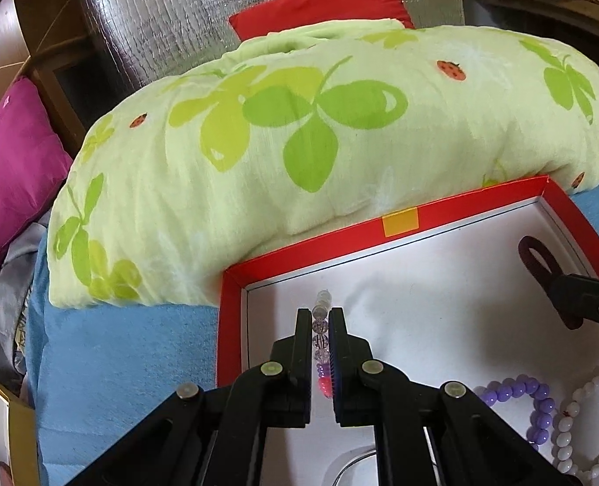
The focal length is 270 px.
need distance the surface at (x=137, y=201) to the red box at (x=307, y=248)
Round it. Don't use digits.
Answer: twelve centimetres
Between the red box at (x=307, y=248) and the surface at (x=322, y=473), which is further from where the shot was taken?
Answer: the red box at (x=307, y=248)
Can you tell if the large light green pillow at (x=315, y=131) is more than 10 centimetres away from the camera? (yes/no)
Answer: yes
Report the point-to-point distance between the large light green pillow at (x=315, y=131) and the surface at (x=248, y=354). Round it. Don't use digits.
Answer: fourteen centimetres
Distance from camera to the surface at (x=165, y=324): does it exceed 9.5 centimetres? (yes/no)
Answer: yes
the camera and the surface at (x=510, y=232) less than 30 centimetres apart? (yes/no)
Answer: yes
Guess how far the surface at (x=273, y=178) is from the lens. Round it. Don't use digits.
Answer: fifteen centimetres
